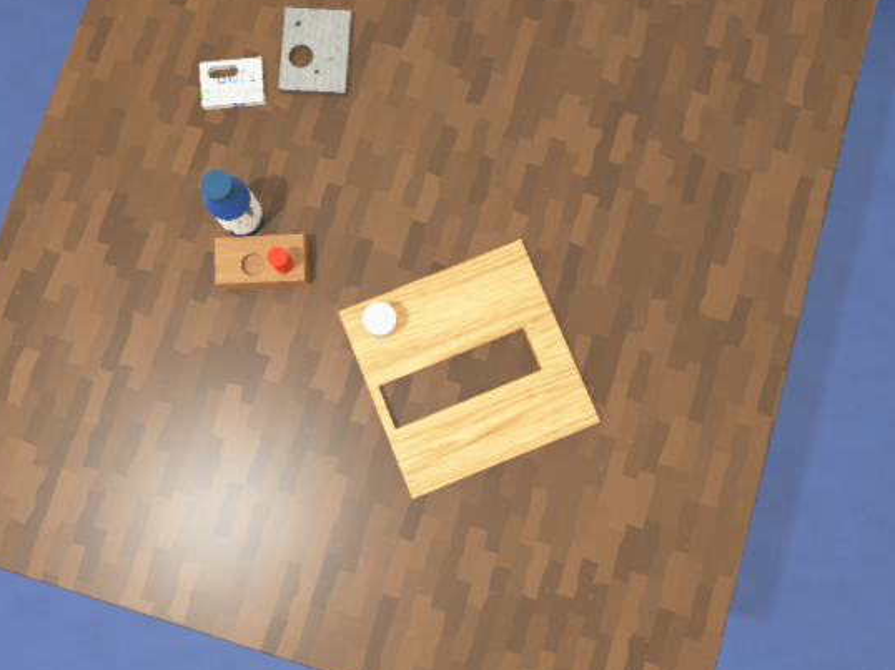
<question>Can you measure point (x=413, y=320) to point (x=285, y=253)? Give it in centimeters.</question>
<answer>~15.5 centimeters.</answer>
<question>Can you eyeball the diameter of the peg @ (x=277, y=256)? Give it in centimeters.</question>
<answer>~2.1 centimeters.</answer>
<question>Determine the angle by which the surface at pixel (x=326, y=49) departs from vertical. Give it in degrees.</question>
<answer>~89°.</answer>
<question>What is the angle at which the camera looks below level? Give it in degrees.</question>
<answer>~81°.</answer>
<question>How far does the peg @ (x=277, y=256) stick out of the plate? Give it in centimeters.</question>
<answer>~3.4 centimeters.</answer>
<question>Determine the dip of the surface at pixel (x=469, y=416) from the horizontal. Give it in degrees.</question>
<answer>~0°.</answer>
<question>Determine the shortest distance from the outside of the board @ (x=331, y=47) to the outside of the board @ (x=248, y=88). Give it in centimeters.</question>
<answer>~1.8 centimeters.</answer>
